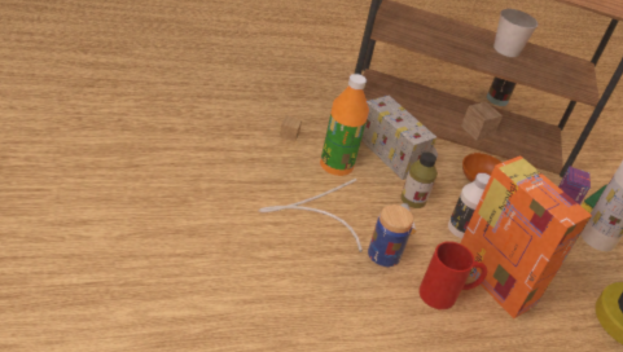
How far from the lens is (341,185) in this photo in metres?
1.26

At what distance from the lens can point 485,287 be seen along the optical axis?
1114 millimetres

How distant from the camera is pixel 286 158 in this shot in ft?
4.27

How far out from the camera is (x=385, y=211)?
1.08 meters

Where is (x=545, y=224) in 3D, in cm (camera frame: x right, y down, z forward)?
(35.7, 7.4, 96.6)

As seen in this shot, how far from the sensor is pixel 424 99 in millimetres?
1548

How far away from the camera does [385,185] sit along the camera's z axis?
128.9 cm

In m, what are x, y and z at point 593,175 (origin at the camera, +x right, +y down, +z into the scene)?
(0.643, -0.003, 1.440)

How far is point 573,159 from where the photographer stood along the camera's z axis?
1.38 m

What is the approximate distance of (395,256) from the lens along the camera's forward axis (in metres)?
1.10

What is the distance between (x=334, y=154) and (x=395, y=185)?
141 millimetres

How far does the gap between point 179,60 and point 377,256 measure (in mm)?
688

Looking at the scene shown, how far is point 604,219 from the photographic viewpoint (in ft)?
3.97

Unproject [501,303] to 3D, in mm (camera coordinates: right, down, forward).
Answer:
(326, 219, 1089)
